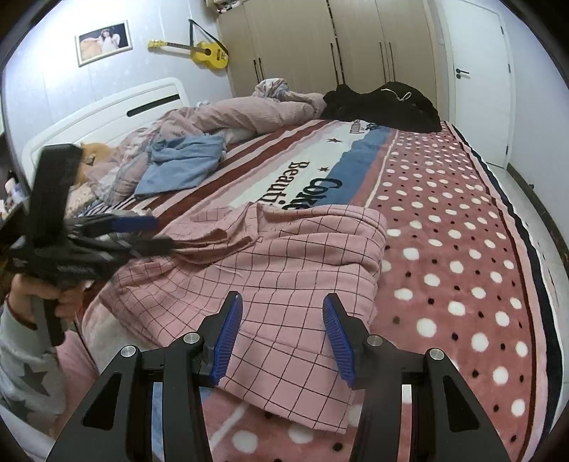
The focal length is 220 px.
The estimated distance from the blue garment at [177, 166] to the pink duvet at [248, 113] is 45.7 cm.
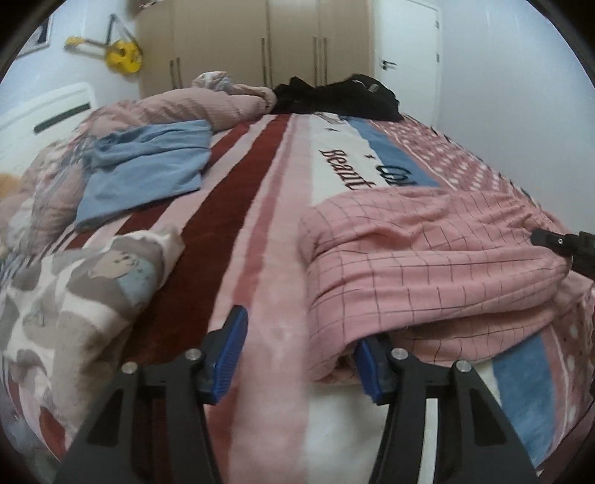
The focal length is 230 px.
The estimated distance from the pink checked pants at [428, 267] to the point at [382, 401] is 8.4 cm.
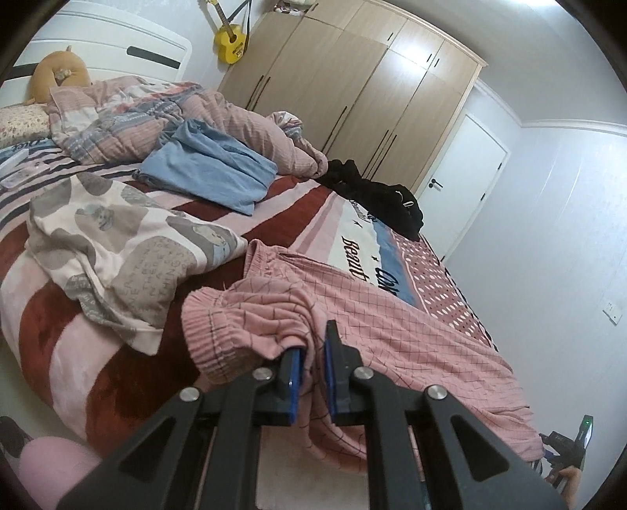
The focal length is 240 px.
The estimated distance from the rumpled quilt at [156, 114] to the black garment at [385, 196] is 100.4 cm.
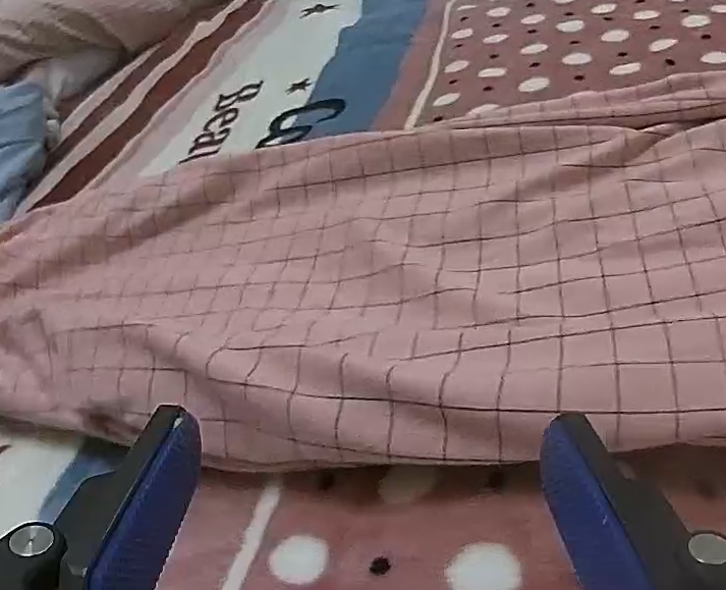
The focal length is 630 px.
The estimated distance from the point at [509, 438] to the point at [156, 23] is 100.3 cm.
